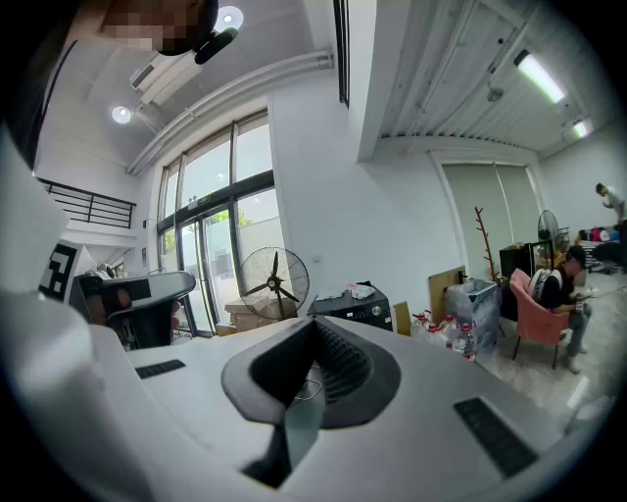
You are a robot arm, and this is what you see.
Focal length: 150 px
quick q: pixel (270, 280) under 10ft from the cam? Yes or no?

Yes.

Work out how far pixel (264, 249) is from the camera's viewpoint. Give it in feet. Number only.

5.7

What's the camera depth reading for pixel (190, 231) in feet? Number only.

9.3

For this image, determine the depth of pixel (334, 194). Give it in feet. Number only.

6.6

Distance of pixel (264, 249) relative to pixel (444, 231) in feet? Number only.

8.3

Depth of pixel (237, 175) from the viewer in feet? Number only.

8.8

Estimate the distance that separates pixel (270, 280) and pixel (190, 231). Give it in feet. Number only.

8.9

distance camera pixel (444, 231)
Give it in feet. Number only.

5.8

